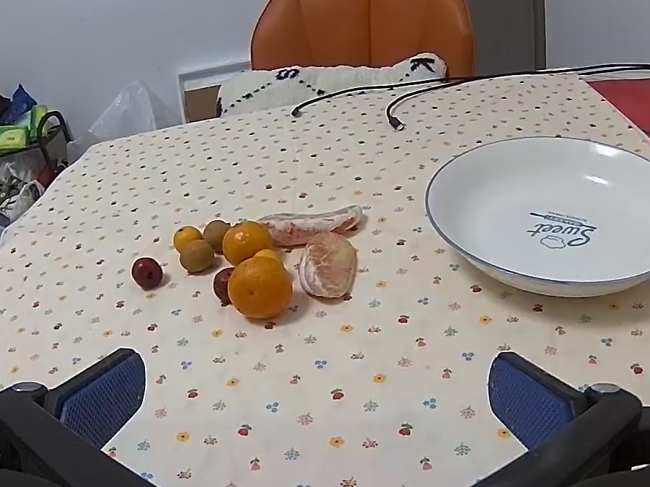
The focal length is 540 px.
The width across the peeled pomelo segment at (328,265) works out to 4 cm.
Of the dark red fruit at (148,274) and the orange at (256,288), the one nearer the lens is the orange.
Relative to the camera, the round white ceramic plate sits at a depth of 40 cm.
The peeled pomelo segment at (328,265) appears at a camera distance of 38 cm.
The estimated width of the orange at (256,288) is 4 cm.
